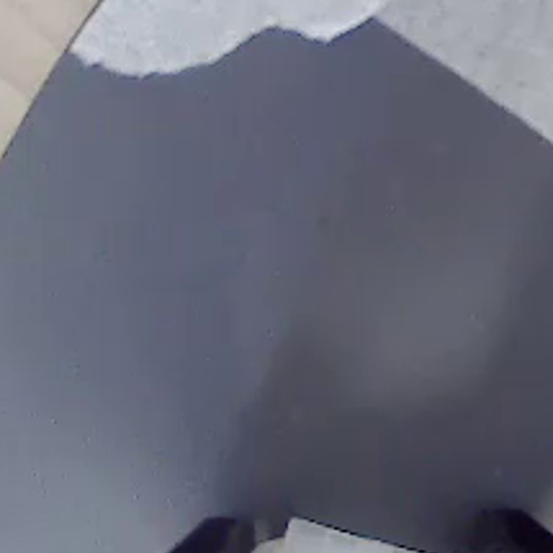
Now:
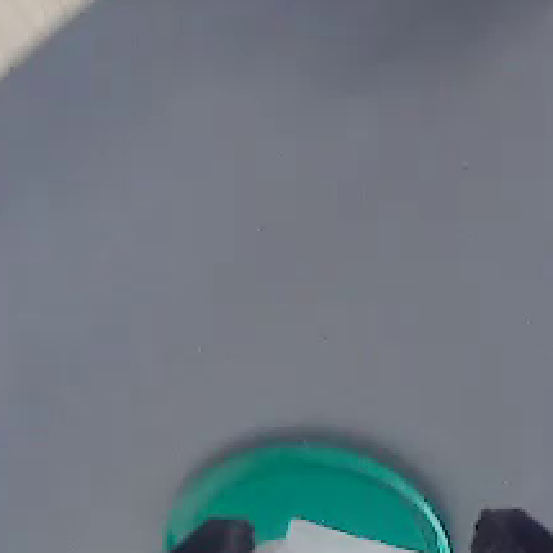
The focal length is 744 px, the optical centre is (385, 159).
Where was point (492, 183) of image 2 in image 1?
out of view
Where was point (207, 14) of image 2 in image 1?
[70, 448]
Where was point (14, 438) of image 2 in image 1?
out of view
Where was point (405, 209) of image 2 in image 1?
out of view
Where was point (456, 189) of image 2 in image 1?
out of view
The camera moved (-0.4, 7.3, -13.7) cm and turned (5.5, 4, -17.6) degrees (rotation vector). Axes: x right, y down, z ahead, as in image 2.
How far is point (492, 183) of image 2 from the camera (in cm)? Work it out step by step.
Match in image 1: out of view, so can't triangulate
Depth ≈ 21.1 cm
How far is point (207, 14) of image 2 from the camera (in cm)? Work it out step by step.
Match in image 1: (70, 448)
Lens distortion: too large to triangulate
Depth ≈ 20.8 cm
